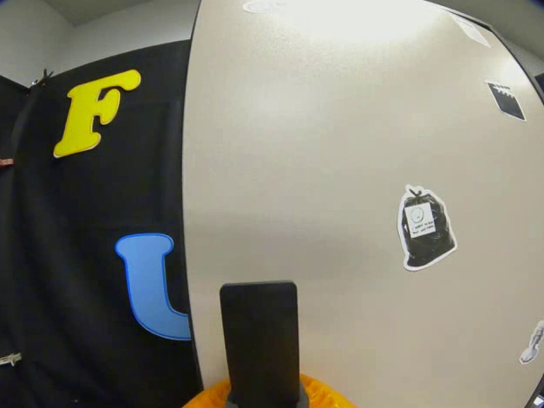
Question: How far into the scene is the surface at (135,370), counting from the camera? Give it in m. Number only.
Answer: 0.528

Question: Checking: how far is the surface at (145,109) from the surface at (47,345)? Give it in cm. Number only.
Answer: 77.0

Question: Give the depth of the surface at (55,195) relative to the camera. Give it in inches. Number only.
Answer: 23.8

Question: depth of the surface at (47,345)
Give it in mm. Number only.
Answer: 493

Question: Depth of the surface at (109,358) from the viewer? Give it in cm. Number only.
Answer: 52.5

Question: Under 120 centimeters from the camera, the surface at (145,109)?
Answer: yes

